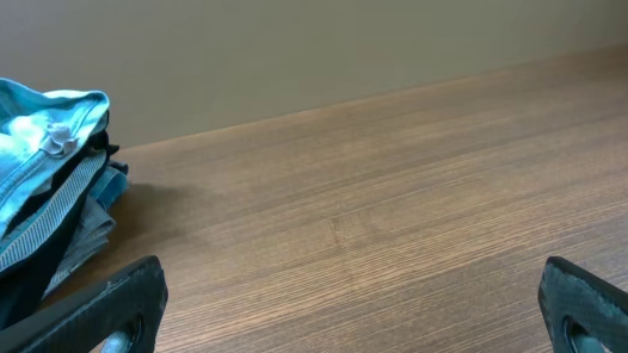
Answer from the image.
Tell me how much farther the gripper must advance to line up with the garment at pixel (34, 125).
The garment at pixel (34, 125) is 0.217 m ahead.
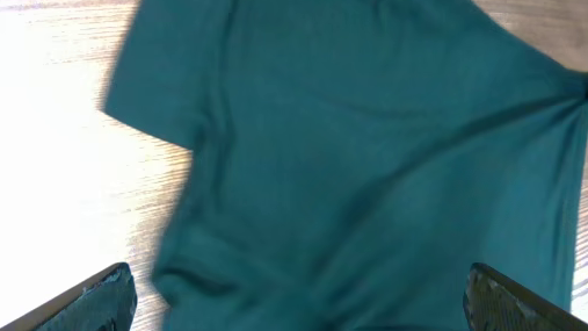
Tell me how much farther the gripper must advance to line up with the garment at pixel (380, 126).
The garment at pixel (380, 126) is 0.297 m ahead.
